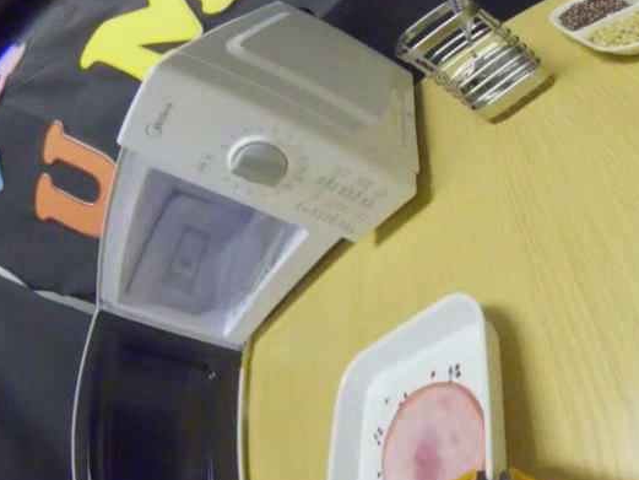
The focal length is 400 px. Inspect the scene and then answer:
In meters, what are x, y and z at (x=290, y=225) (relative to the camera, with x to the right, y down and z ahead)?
(-0.033, -0.019, 0.438)

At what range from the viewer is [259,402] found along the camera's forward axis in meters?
0.476

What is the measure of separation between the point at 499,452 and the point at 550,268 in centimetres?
11.2

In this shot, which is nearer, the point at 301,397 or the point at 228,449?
the point at 301,397

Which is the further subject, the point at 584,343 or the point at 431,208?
the point at 431,208

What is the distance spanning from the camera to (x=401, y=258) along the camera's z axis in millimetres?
306

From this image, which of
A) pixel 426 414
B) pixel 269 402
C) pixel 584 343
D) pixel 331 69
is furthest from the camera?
pixel 269 402

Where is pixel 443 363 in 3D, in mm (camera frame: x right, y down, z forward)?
(65, 76, 193)

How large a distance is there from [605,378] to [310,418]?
0.278m

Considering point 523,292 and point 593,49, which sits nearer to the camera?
point 523,292

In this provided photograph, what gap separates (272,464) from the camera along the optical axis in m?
0.380

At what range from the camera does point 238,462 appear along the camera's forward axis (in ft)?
1.517

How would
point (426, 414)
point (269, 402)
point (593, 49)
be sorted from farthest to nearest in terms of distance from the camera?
point (269, 402) > point (593, 49) > point (426, 414)

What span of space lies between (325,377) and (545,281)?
228mm

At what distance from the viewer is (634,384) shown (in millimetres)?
106

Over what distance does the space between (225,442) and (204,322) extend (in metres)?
0.193

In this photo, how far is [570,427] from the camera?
0.121 m

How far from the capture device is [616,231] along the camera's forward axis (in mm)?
150

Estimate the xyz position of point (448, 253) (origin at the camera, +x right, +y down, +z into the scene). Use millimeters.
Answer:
(87, 10, 257)

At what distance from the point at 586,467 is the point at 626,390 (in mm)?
42

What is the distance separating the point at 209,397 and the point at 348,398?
346mm

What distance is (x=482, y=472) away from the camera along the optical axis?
111 millimetres

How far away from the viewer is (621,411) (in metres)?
0.105
